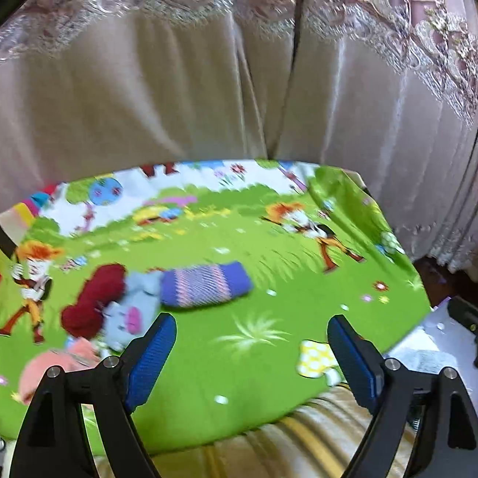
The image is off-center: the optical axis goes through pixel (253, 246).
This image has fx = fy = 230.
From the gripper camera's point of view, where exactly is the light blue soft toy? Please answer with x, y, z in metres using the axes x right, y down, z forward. (-0.149, 0.073, 0.247)
